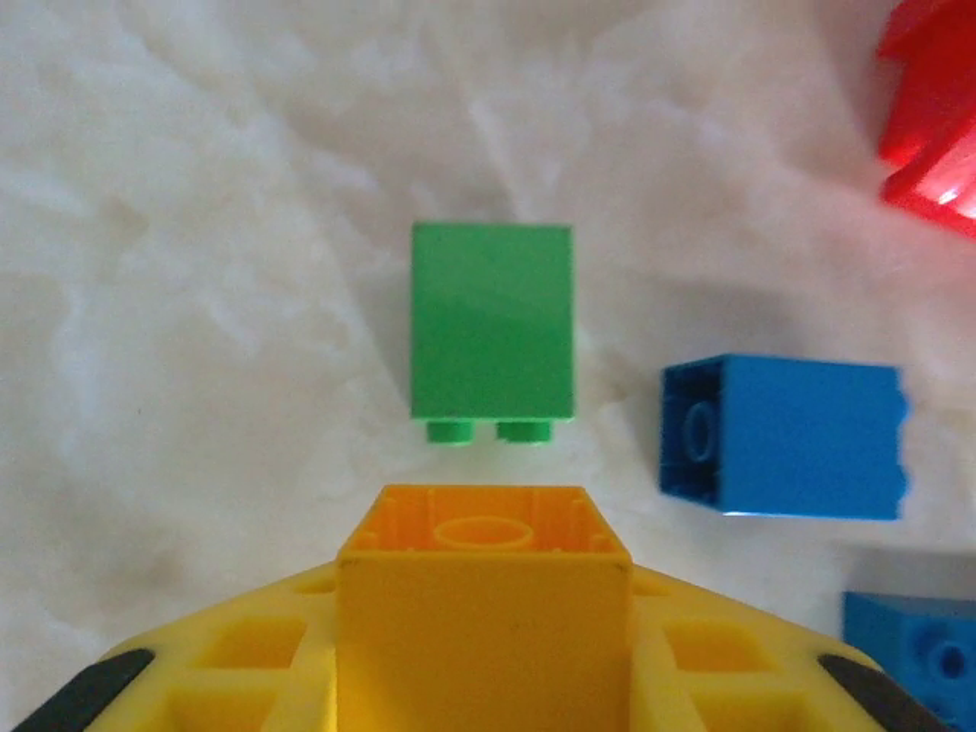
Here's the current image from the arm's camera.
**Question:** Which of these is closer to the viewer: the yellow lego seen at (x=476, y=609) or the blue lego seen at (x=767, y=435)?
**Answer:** The yellow lego is the nearer one.

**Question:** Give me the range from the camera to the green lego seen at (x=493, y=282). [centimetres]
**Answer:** The camera is 11.5 centimetres from the green lego seen at (x=493, y=282).

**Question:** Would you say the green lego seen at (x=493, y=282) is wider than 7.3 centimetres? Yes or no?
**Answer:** no

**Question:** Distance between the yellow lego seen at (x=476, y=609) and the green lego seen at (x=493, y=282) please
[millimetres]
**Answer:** That's roughly 70 millimetres.

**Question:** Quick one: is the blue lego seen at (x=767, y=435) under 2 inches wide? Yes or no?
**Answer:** yes

